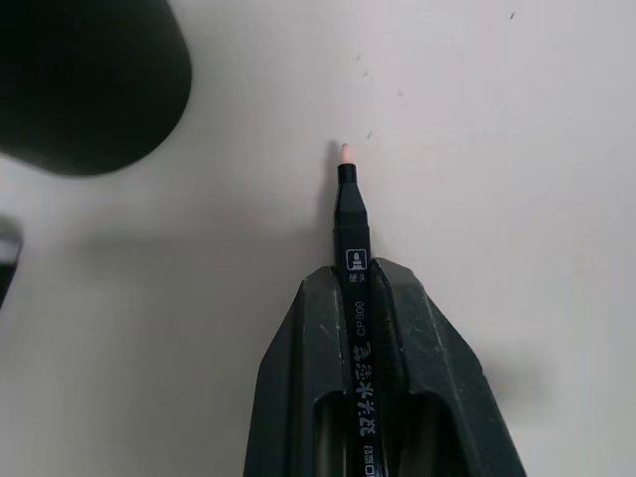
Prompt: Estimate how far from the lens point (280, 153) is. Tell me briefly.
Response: Point (280, 153) sits about 115 millimetres away.

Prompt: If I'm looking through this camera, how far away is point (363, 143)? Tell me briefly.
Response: Looks like 114 millimetres.

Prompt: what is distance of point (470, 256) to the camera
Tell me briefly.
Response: The camera is 107 millimetres from point (470, 256).

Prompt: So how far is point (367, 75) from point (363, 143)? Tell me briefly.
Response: About 23 millimetres, straight-line.

